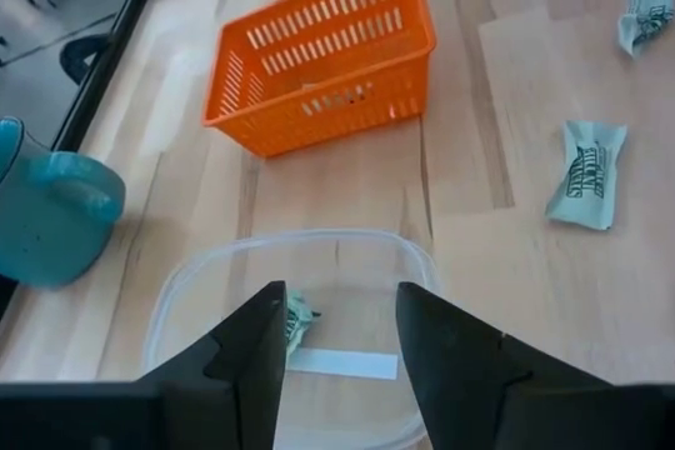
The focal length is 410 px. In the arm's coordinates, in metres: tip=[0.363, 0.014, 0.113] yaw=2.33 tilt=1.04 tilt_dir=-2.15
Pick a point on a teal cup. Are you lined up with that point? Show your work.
Teal cup: at (18, 204)
Spot straight below the gripper: (412, 398)
Gap right in the image ≈ -0.230 m
Gap up in the image ≈ 0.125 m
Image right, in the arm's axes = (cos(yaw), sin(yaw)) = (cos(2.33), sin(2.33)) = (-0.688, 0.725)
Image up, in the arm's axes = (-sin(yaw), cos(yaw)) = (-0.725, -0.688)
Move = gap right × image right + gap up × image up = -0.230 × (-0.688, 0.725) + 0.125 × (-0.725, -0.688) = (0.068, -0.253) m
New position = tip + move = (0.363, 0.014) + (0.068, -0.253) = (0.431, -0.239) m
Length of the move = √(0.068² + (-0.253)²) = 0.262 m
Lined up (within 0.02 m)? 0.262 ≥ 0.02, so no
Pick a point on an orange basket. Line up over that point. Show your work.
Orange basket: at (336, 89)
Spot straight below the gripper: (412, 398)
Gap right in the image ≈ -0.009 m
Gap up in the image ≈ 0.160 m
Image right, in the arm's axes = (cos(yaw), sin(yaw)) = (cos(2.33), sin(2.33)) = (-0.688, 0.725)
Image up, in the arm's axes = (-sin(yaw), cos(yaw)) = (-0.725, -0.688)
Move = gap right × image right + gap up × image up = -0.009 × (-0.688, 0.725) + 0.160 × (-0.725, -0.688) = (-0.110, -0.117) m
New position = tip + move = (0.363, 0.014) + (-0.110, -0.117) = (0.253, -0.103) m
Length of the move = √((-0.110)² + (-0.117)²) = 0.161 m
Lined up already (within 0.02 m)? 0.161 ≥ 0.02, so no
